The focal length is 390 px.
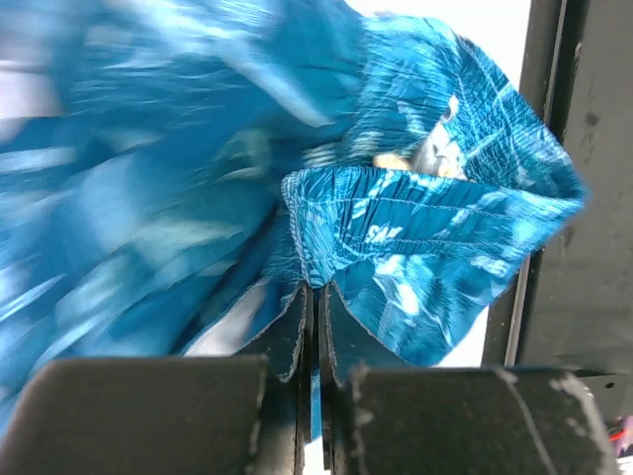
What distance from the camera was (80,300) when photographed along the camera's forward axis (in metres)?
0.19

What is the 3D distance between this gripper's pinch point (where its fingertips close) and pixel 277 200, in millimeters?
59

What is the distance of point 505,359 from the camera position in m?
0.29

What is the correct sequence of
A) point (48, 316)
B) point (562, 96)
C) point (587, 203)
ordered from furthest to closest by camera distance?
point (587, 203) > point (562, 96) > point (48, 316)

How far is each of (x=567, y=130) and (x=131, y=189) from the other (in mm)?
233

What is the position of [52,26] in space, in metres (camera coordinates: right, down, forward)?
(-0.116, -0.092, 0.166)

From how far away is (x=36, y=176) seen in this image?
0.584ft

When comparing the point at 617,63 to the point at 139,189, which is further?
the point at 617,63

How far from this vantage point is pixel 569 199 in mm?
185

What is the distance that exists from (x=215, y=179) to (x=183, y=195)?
0.055 feet

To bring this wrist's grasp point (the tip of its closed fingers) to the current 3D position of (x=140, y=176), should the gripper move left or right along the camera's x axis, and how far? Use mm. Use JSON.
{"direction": "left", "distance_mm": 81}

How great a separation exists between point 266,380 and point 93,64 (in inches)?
7.30

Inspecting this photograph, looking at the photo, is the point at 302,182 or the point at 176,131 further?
the point at 176,131

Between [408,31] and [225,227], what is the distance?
118mm

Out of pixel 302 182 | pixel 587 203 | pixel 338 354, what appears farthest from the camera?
pixel 587 203

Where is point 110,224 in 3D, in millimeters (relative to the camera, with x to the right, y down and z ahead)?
(-99, -7, 179)

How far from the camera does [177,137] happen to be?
0.565ft

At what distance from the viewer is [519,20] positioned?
19.4cm

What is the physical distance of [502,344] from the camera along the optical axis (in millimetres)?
284

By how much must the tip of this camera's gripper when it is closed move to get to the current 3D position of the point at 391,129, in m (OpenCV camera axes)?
(0.031, -0.065, 0.013)

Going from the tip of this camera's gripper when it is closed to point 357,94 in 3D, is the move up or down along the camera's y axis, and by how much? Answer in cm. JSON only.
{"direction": "up", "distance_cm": 7.4}

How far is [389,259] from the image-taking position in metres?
0.17

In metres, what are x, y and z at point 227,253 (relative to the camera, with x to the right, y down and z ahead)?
(-0.049, 0.008, 0.200)

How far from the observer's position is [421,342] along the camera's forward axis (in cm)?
20.5

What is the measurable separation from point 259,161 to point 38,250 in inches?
4.55

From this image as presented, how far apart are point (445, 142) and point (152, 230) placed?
0.486 ft
